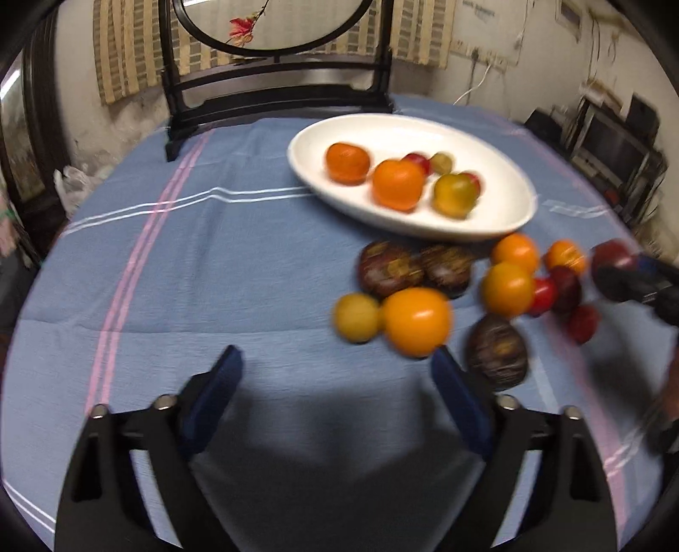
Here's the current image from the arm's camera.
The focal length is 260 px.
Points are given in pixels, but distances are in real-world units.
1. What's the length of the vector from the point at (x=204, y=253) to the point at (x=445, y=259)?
170 mm
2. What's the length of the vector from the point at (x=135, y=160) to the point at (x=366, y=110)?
402 mm
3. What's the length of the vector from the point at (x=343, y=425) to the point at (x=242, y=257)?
127 mm
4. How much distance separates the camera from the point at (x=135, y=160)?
291 mm
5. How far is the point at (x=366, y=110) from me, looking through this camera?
391 mm
